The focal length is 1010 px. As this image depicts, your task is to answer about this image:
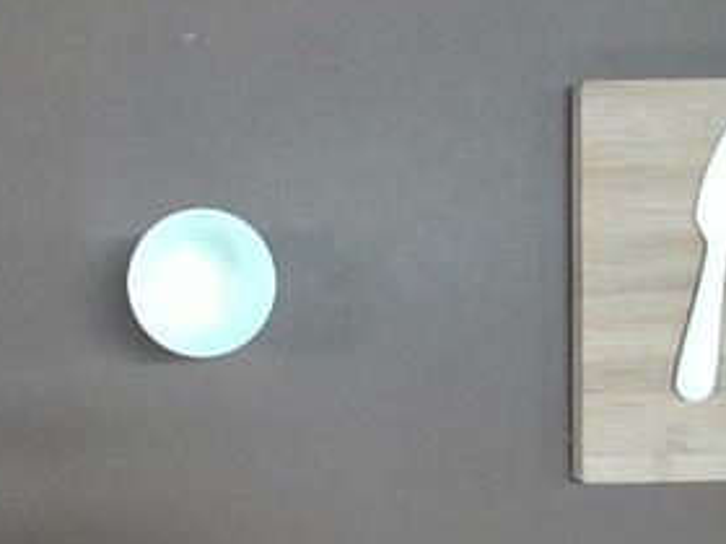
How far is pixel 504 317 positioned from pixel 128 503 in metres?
0.252

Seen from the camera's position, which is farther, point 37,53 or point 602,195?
point 602,195

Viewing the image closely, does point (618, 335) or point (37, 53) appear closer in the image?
point (37, 53)

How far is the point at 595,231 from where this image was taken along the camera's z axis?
61.9 centimetres

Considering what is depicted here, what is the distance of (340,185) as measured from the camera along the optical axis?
60.7cm

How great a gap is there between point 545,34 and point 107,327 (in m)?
0.314

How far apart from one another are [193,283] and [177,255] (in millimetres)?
18

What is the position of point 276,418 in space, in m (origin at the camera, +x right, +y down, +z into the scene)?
(-0.052, 0.088, 0.596)

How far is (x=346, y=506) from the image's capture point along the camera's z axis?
1.972ft

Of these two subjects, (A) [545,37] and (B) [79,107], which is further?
(A) [545,37]

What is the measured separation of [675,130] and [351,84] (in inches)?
7.58

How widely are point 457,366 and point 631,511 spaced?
139 mm

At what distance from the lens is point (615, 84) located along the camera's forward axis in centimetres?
62.4

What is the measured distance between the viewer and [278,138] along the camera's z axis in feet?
1.976

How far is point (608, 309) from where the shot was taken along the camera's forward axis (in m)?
0.619

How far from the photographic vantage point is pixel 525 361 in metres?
0.621

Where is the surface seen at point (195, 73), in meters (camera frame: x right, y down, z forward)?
(-0.100, -0.117, 0.596)

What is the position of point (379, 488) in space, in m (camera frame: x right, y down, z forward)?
(0.009, 0.131, 0.605)

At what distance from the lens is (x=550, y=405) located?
2.044 ft

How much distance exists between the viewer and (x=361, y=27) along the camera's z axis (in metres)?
0.612

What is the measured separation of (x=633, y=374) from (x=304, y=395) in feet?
0.641
